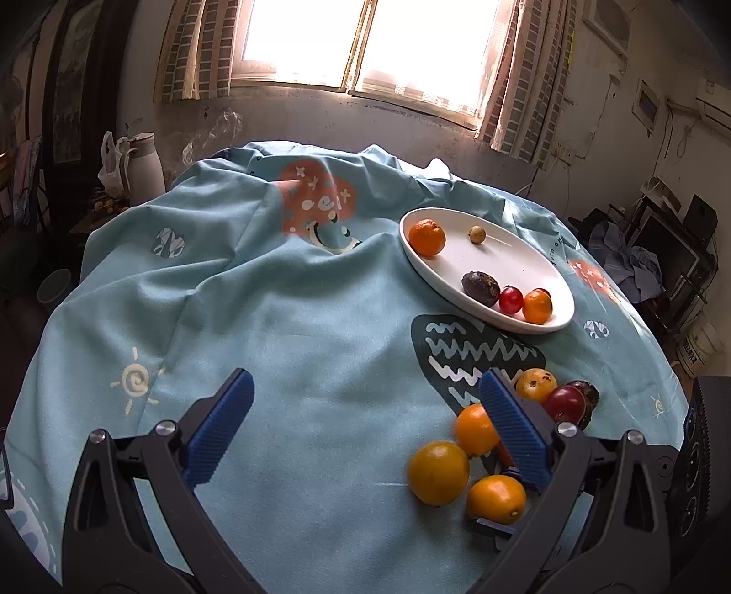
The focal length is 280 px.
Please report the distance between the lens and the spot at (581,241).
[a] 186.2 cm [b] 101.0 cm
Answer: b
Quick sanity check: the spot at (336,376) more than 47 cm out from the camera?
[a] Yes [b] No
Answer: b
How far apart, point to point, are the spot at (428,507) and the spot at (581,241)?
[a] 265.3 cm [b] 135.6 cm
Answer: b
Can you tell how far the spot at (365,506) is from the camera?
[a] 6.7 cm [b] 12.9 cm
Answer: b
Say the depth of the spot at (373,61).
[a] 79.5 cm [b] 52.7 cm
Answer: a
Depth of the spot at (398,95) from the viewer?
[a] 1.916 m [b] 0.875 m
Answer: b
